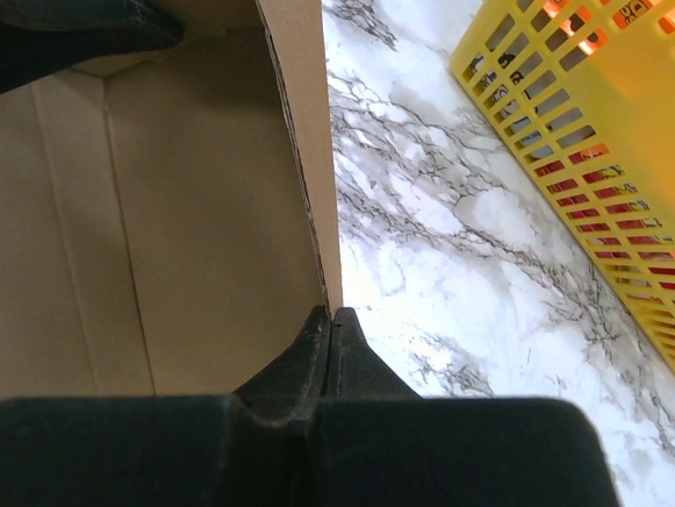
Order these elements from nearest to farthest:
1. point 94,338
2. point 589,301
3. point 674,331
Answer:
point 94,338 < point 674,331 < point 589,301

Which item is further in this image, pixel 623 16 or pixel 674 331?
pixel 674 331

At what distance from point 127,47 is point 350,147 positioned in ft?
0.80

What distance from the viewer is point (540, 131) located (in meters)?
0.34

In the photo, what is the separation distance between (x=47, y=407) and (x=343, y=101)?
1.202 feet

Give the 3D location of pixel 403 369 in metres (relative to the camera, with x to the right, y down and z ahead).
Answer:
(0.054, 0.095, 0.371)

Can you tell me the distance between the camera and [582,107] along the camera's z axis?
283 millimetres

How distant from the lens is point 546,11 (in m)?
0.26

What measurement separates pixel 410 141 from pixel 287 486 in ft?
1.17

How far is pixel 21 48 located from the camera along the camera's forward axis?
0.12 m

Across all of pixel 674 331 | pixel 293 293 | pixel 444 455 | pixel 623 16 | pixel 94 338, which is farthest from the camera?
pixel 674 331

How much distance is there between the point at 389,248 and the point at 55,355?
24.7 centimetres

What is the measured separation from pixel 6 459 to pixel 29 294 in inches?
7.18

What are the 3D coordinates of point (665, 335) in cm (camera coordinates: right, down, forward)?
(28.5, 7.1, 38.2)

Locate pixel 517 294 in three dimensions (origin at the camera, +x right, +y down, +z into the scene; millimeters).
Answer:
(158, 36, 393)

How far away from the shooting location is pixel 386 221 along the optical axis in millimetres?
375

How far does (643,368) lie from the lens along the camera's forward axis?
412mm

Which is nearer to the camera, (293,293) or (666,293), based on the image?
(293,293)

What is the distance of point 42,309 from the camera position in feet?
0.62

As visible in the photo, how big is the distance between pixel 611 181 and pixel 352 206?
18.9cm

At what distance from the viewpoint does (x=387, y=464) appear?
3.1 cm

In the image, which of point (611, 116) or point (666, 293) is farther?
point (666, 293)

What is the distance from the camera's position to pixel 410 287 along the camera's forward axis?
376 mm
